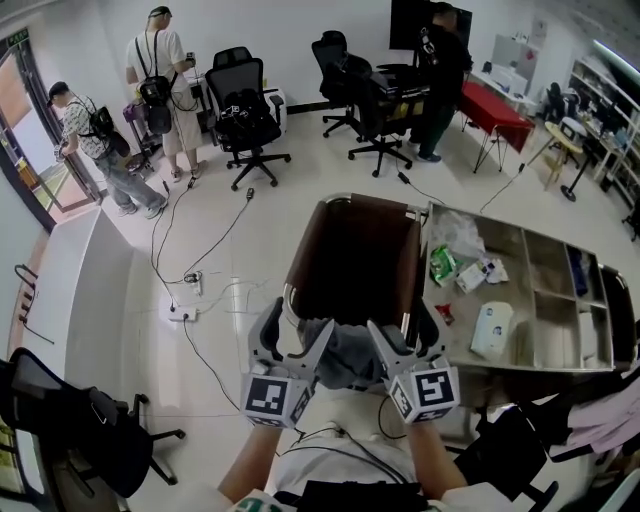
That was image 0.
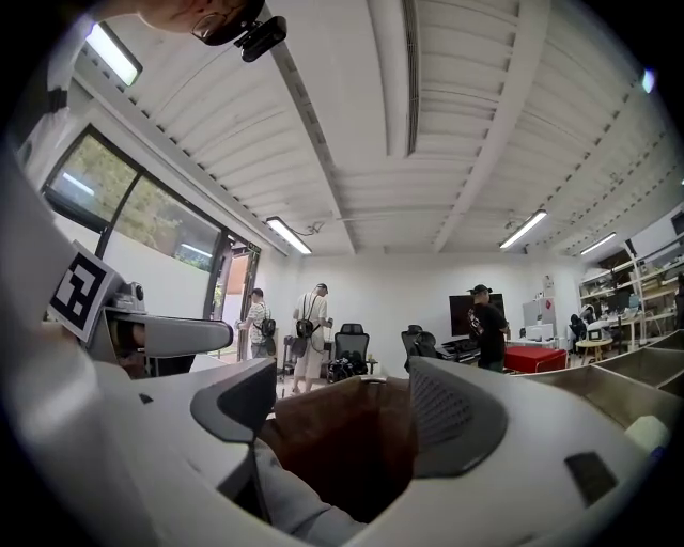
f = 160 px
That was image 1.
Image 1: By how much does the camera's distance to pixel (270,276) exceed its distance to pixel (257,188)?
1.35 metres.
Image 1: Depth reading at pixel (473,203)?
1.94 metres.
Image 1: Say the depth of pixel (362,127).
0.97 metres.
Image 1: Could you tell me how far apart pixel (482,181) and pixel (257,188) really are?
2.89 metres.
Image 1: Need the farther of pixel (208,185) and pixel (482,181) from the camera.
Pixel (208,185).
